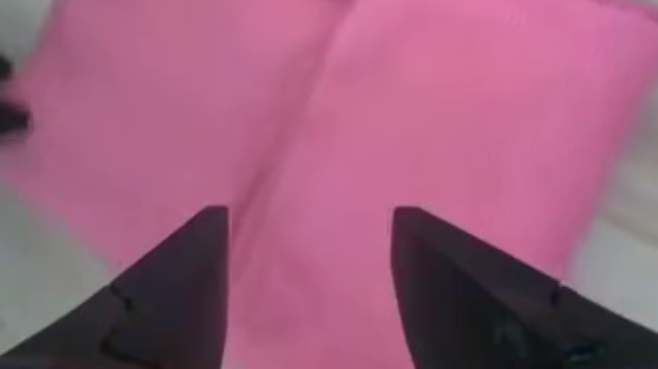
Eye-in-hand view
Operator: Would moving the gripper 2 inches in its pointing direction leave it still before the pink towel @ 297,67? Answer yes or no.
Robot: Yes.
